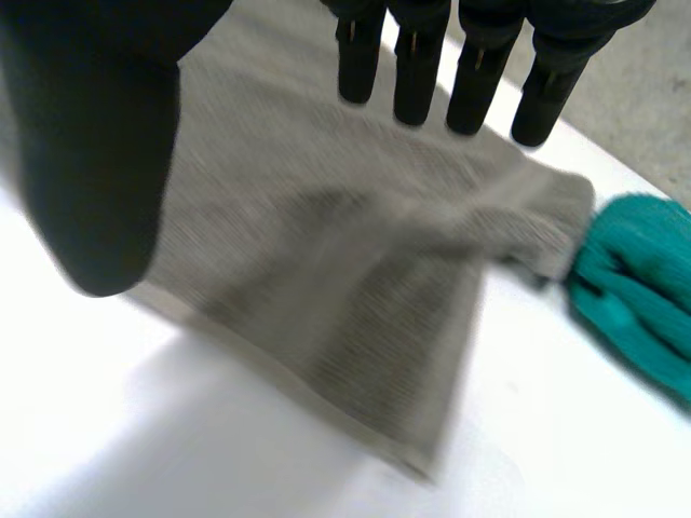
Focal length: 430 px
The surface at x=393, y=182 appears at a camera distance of 30.4 centimeters.
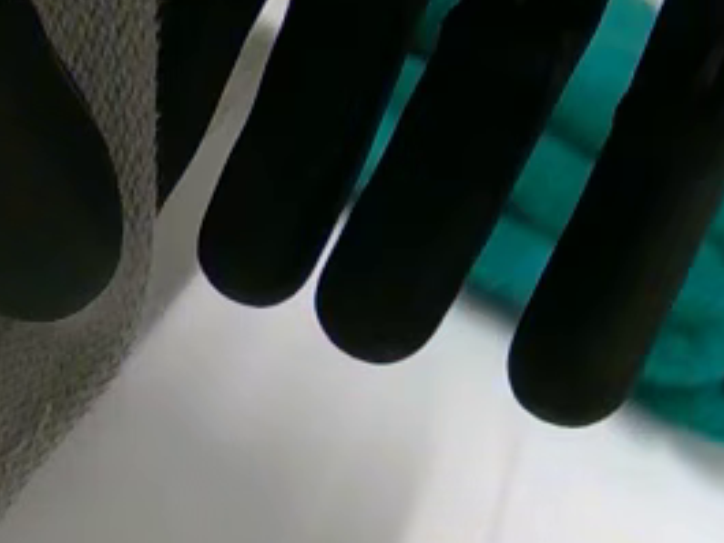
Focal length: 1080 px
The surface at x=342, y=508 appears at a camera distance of 23.4 centimeters.
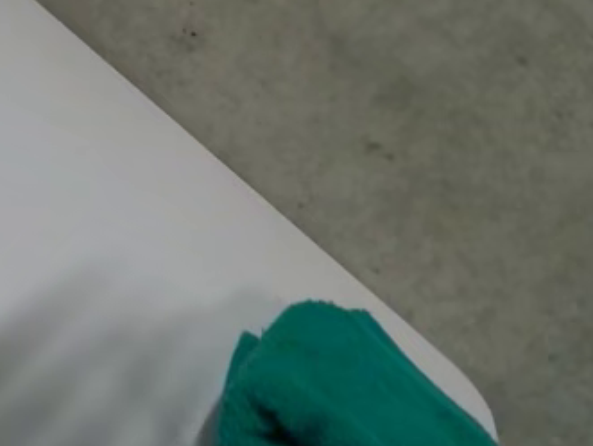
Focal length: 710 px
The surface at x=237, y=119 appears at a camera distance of 68.3 centimeters.
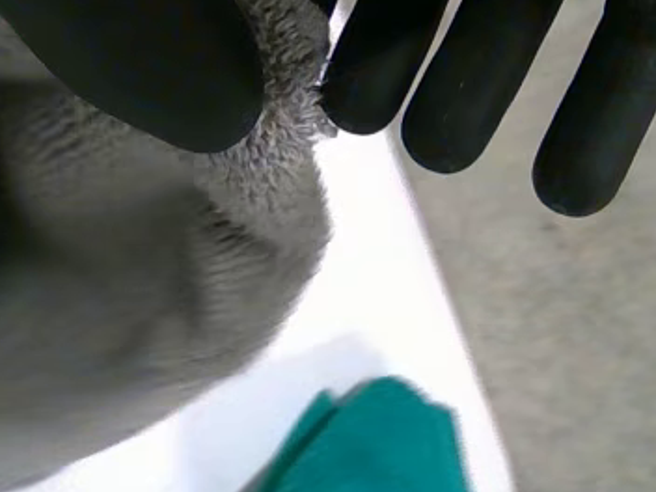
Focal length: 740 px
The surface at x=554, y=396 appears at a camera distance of 66.2 centimeters.
